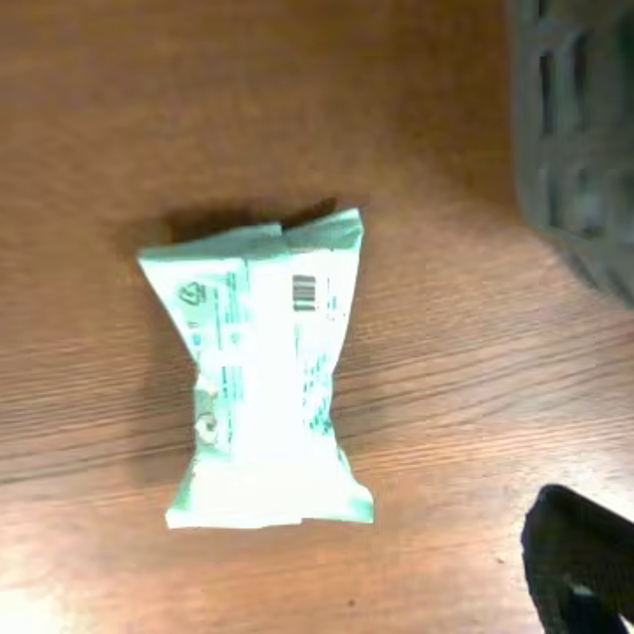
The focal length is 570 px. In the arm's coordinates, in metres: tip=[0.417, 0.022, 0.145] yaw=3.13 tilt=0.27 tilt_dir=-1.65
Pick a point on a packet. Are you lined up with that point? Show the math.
Packet: at (254, 284)
Spot straight below the gripper: (250, 349)
Offset right in the picture ~ 0.001 m
Offset up in the picture ~ 0.024 m
Picture right, in the arm's axes = (cos(yaw), sin(yaw)) = (cos(3.13), sin(3.13)) = (-1.000, 0.012)
Picture up, in the arm's axes = (-sin(yaw), cos(yaw)) = (-0.012, -1.000)
Move = offset right * picture right + offset up * picture up = 0.001 * (-1.000, 0.012) + 0.024 * (-0.012, -1.000) = (-0.001, -0.024) m
New position = tip + move = (0.417, 0.022) + (-0.001, -0.024) = (0.416, -0.002) m
Distance to move = sqrt((-0.001)**2 + (-0.024)**2) = 0.024 m
Lined up (within 0.02 m)? 0.024 >= 0.02, so no
